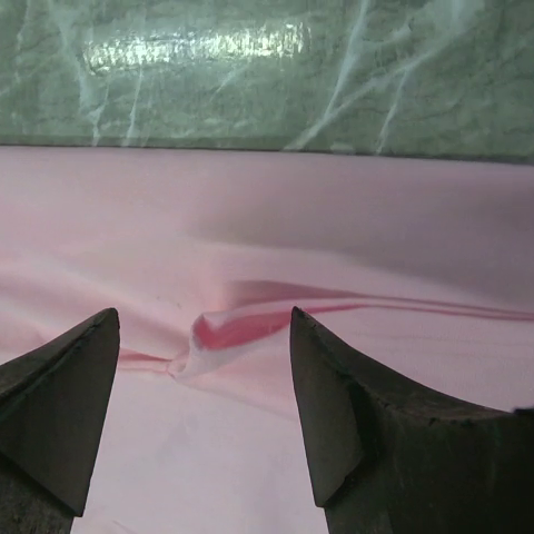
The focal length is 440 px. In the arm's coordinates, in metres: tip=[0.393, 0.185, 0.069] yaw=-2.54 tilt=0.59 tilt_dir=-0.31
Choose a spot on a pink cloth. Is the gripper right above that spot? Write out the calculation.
Pink cloth: pixel (429, 261)
Where the gripper would land: (249, 264)
Offset right in the picture ≈ 0.070 m
Offset up in the picture ≈ 0.012 m
Picture right, in the arm's axes = (cos(yaw), sin(yaw)) = (cos(-2.54), sin(-2.54)) = (-0.824, -0.566)
Picture up, in the arm's axes = (-sin(yaw), cos(yaw)) = (0.566, -0.824)
Move = offset right · picture right + offset up · picture up = 0.070 · (-0.824, -0.566) + 0.012 · (0.566, -0.824) = (-0.051, -0.050) m
Target = tip + move = (0.393, 0.185) + (-0.051, -0.050) = (0.342, 0.135) m
Distance to move = √((-0.051)² + (-0.050)²) = 0.071 m
Lined up (within 0.02 m)? 0.071 ≥ 0.02, so no
